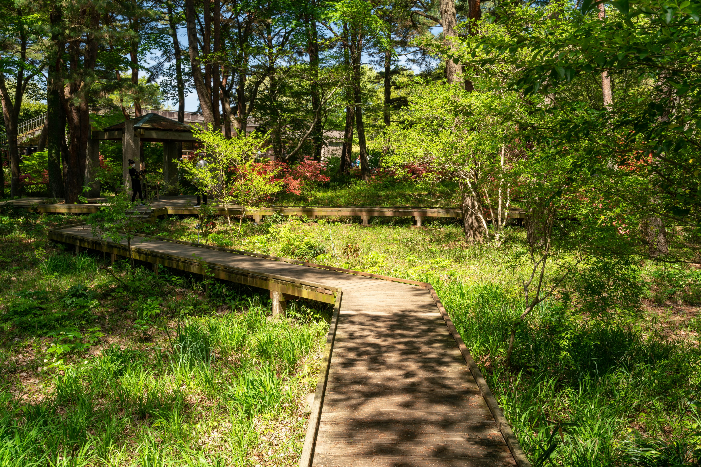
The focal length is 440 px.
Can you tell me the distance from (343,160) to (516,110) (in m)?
18.7

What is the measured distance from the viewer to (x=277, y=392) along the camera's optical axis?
174 inches

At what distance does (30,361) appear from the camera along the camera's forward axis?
18.9 ft

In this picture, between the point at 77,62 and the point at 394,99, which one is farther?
the point at 394,99

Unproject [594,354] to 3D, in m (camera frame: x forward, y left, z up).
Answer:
(5.15, -2.88, -1.43)

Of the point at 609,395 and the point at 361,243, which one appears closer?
the point at 609,395

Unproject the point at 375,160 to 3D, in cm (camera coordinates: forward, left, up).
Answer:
(2636, -150, 443)

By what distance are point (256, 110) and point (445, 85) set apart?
12.6 m

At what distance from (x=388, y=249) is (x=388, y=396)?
7.40 metres

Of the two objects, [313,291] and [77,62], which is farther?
[77,62]

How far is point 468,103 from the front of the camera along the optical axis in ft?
27.5

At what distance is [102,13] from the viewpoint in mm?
12711

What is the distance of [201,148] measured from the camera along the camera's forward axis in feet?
50.7

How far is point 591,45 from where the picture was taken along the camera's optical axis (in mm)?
2713

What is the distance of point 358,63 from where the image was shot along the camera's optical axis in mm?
19109

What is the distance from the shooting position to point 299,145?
58.2ft

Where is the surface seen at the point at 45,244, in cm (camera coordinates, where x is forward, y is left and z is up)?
(1140, 794, -30)

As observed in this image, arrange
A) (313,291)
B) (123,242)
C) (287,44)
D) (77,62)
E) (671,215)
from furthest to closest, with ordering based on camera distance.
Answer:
(287,44) > (77,62) > (123,242) > (313,291) > (671,215)

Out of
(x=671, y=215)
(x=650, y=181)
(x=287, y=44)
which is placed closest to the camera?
(x=650, y=181)

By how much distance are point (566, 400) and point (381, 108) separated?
19.9m

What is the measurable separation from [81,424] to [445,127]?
366 inches

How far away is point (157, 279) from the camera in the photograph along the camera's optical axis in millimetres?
8742

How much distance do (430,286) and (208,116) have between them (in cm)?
1156
